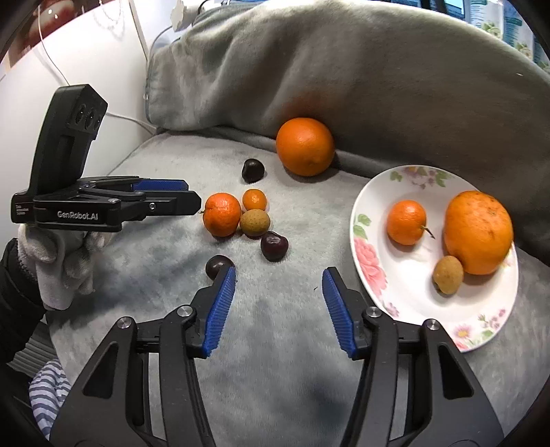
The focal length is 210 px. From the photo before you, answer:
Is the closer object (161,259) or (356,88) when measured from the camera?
(356,88)

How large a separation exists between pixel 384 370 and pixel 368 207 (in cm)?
13.9

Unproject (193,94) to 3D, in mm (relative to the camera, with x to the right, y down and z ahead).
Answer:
(-135, -199, 281)

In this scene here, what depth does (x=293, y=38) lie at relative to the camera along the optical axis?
15.8cm

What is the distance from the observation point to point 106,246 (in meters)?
0.218

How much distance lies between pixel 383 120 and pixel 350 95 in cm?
4.0

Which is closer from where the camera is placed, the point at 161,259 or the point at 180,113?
the point at 161,259

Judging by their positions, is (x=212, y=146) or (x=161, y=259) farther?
(x=212, y=146)

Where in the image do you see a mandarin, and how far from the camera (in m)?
(406, 222), 0.142 m

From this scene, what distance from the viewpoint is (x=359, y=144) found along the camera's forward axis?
21.5cm

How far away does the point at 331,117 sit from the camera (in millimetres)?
204

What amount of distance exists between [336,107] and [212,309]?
20.6cm

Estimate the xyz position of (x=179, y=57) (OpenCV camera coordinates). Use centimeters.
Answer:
(-16.2, -26.7, 25.2)

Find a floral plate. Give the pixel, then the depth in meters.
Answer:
(406, 285), 0.136 meters

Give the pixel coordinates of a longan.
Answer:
(448, 274)

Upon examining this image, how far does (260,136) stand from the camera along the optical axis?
294 millimetres

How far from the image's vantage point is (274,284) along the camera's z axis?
0.163 metres

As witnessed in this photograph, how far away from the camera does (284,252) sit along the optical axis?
0.565 feet

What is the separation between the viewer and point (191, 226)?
0.709ft

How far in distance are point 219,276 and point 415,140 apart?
0.208m
